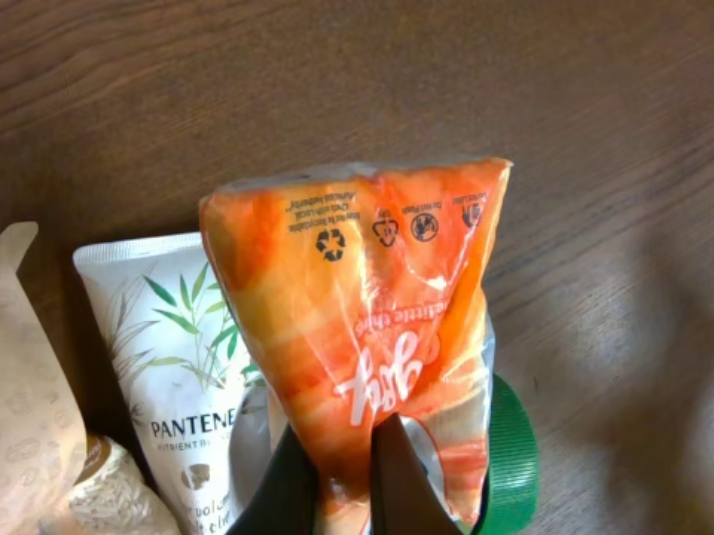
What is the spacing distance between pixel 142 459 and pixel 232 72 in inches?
6.47

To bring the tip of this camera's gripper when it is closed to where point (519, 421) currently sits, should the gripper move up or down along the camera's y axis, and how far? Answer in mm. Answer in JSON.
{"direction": "down", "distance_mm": 23}

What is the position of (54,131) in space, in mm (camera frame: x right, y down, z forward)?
(-116, -52, 183)

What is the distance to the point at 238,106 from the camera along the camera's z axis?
20.1 centimetres

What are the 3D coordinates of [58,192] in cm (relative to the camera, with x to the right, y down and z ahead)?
(-11.5, -2.9, 18.4)

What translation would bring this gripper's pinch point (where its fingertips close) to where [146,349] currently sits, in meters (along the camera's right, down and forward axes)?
(-0.073, -0.005, 0.075)

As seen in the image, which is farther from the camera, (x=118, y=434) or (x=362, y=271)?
(x=118, y=434)

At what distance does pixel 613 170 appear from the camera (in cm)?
25.4

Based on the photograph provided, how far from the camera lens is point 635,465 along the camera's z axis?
0.881 ft

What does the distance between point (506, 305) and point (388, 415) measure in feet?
0.58

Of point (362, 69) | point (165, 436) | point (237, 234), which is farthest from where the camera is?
point (362, 69)

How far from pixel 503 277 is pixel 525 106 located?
8.5 cm

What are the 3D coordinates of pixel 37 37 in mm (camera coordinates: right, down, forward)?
(-121, -87, 179)

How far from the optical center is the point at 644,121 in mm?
258

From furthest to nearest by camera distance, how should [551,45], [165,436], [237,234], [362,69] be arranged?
[551,45]
[362,69]
[165,436]
[237,234]

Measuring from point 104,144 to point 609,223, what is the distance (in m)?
0.24

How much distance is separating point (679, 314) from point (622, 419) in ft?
0.22

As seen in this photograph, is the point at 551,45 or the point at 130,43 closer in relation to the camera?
the point at 130,43

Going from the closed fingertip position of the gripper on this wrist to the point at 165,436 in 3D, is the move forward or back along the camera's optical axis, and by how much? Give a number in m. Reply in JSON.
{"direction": "forward", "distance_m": 0.068}

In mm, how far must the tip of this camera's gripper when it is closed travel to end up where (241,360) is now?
90

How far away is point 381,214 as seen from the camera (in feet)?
0.24

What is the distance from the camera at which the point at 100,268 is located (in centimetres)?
16.9

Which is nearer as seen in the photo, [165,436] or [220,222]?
[220,222]

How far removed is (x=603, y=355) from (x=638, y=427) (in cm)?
4.9

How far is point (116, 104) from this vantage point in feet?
0.62

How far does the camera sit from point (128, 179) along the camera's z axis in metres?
0.19

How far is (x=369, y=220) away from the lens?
0.242ft
